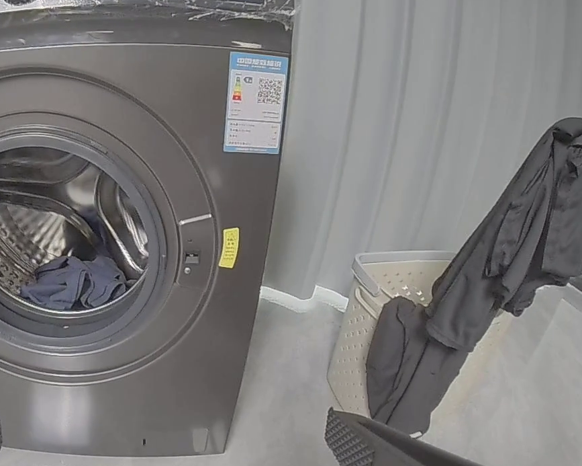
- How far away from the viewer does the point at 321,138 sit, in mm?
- roughly 1067 mm
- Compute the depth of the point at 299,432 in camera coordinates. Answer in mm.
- roughly 752 mm
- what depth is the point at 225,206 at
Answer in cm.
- roughly 41.8 cm
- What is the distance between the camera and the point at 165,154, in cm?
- roughly 37.5 cm
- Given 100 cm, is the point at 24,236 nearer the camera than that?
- yes
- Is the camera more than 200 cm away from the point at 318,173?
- no
